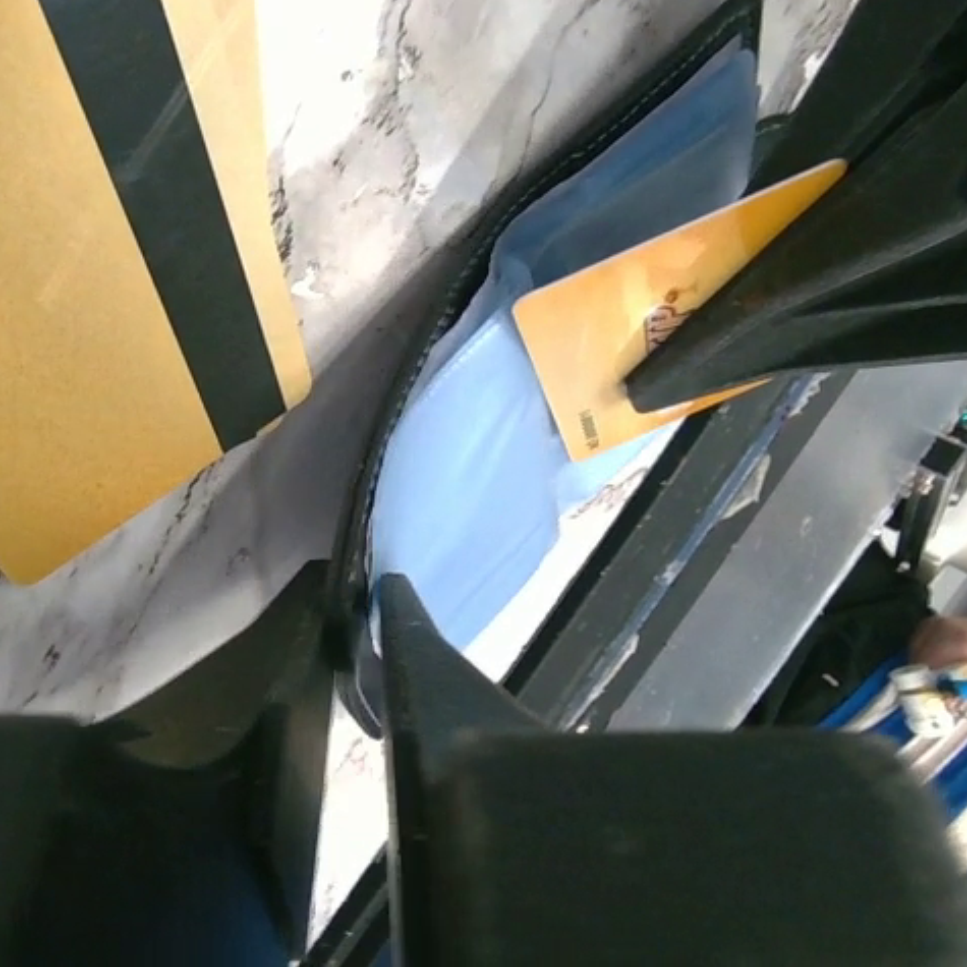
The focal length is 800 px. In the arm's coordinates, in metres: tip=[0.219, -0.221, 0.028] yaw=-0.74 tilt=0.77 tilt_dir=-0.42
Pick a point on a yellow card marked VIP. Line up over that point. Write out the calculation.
Yellow card marked VIP: at (591, 324)
Going straight down, the gripper lands at: (352, 592)
Gap right in the image: about 0.056 m
Gap up in the image: about 0.038 m
Image right, in the arm's axes = (cos(yaw), sin(yaw)) = (cos(-0.74), sin(-0.74)) = (0.738, -0.674)
Image up, in the arm's axes = (-sin(yaw), cos(yaw)) = (0.674, 0.738)
Move = gap right * image right + gap up * image up = 0.056 * (0.738, -0.674) + 0.038 * (0.674, 0.738) = (0.067, -0.010) m
New position = tip + move = (0.219, -0.221) + (0.067, -0.010) = (0.286, -0.231) m
Length of the move = sqrt(0.067^2 + (-0.010)^2) = 0.068 m
Lined up before the move (within 0.02 m)? 0.068 >= 0.02, so no
